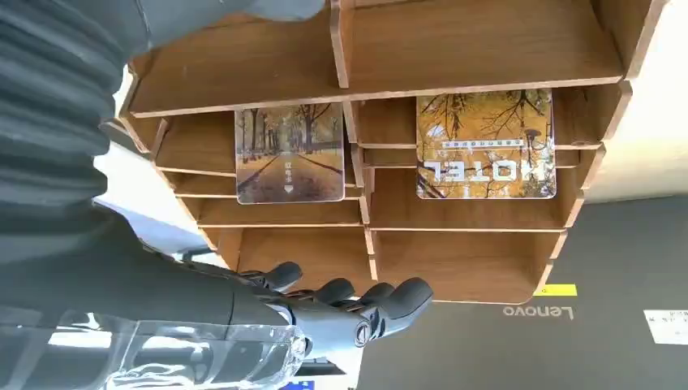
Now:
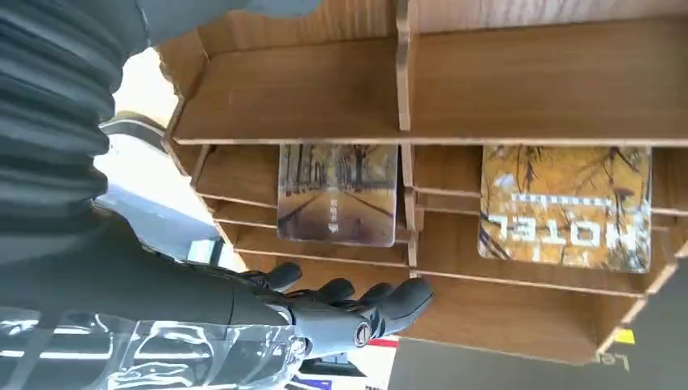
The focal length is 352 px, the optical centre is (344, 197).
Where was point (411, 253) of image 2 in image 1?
[364, 210]
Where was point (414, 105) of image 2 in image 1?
[351, 67]
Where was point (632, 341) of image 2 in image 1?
[575, 294]
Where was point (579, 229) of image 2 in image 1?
[499, 167]
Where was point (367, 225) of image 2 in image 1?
[320, 183]
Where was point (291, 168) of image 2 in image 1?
[246, 137]
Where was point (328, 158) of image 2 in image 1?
[280, 125]
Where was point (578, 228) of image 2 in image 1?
[498, 166]
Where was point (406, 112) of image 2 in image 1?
[343, 71]
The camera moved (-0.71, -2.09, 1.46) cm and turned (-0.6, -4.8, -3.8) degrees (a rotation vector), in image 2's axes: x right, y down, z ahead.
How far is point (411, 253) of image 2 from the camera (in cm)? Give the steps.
Same point in image 1: (364, 210)
Lens distortion: small
With the camera's turn undone = (364, 210) rotated by (0.6, 4.8, 3.8) degrees = (393, 209)
Disparity in y = 209 − 253 = -44 px
Pixels from centre = 209 − 197 = 12 px
Depth = (focal length × move down − pixels from centre × move ahead) / disparity = (352 × (-2.09) − 12 × 1.46) / (-44) = (-735.68 − 17.52) / (-44) = -753.2 / (-44) = 17.1 cm
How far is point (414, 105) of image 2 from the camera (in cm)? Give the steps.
Same point in image 1: (351, 67)
Lens distortion: small
With the camera's turn undone = (351, 67) rotated by (0.6, 4.8, 3.8) degrees = (390, 64)
Disparity in y = 64 − 105 = -41 px
Pixels from centre = 64 − 197 = -133 px
Depth = (focal length × move down − pixels from centre × move ahead) / disparity = (352 × (-2.09) − (-133) × 1.46) / (-41) = (-735.68 − (-194.18)) / (-41) = -541.5 / (-41) = 13.2 cm
